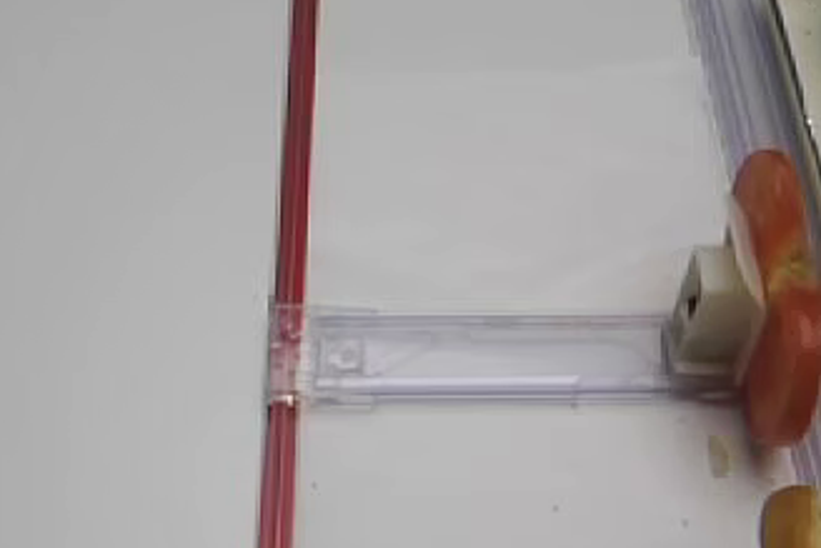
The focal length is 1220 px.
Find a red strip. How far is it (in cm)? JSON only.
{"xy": [276, 514], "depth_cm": 37.7}
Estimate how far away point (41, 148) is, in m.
0.463
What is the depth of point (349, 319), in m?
0.418
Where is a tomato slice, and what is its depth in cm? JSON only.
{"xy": [782, 381], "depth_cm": 34.8}
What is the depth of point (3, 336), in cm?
41.5
